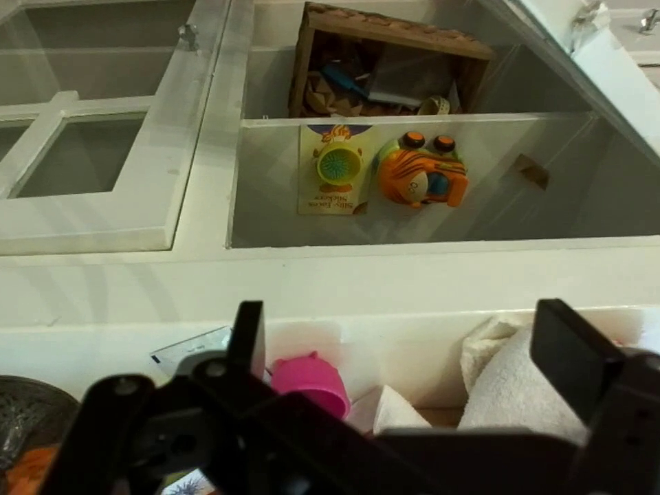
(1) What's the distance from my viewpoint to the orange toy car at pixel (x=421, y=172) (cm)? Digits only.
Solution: 66.3
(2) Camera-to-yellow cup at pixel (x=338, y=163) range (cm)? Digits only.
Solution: 68.8
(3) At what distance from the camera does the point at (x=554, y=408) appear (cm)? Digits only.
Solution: 33.7
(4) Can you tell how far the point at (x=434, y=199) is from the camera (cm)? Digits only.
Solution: 70.3
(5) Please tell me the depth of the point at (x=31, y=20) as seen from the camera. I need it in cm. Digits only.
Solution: 94.0
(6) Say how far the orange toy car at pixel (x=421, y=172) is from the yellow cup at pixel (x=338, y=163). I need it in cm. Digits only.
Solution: 11.1
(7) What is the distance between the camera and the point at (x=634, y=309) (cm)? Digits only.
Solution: 35.0
